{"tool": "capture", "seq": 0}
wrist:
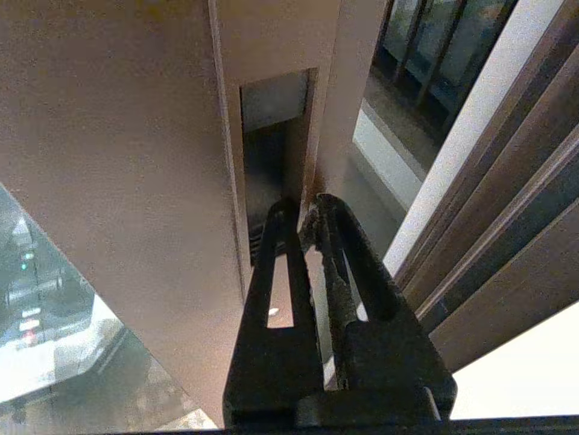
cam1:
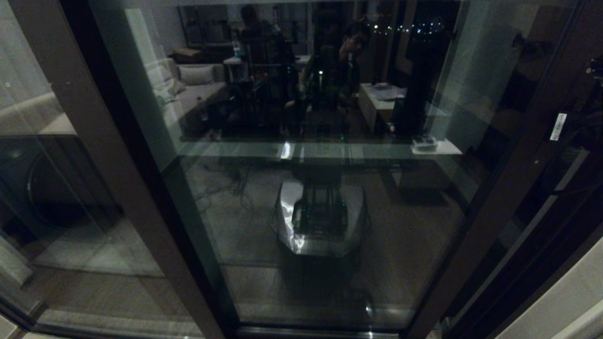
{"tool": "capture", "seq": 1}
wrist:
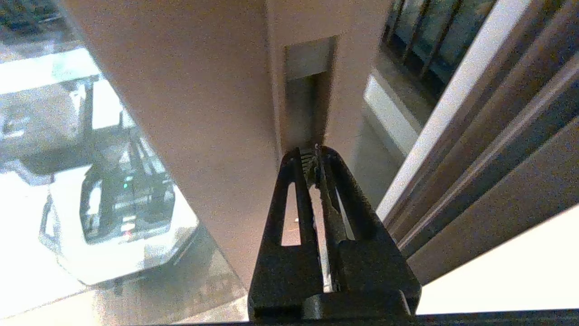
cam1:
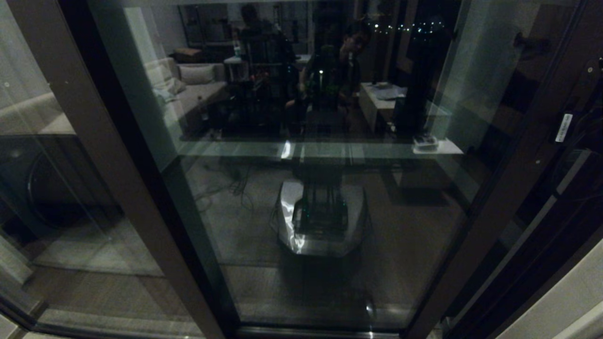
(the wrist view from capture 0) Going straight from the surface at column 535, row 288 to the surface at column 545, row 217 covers 0.068 m.
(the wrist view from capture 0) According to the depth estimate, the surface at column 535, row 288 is 0.298 m from the camera.
